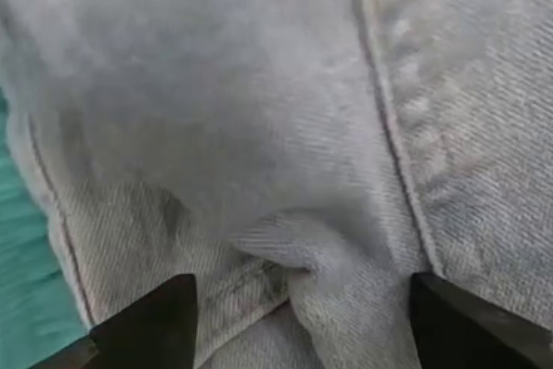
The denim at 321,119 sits 1.6 in from the gripper's fingertips.
